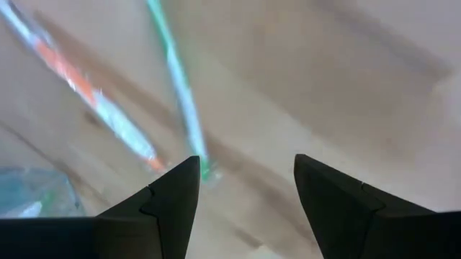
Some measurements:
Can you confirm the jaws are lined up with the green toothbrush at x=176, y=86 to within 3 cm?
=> no
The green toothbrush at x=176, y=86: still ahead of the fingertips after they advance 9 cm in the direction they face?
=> no
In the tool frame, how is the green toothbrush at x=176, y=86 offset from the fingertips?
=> 4.3 cm to the left / 2.9 cm up / 4.9 cm forward
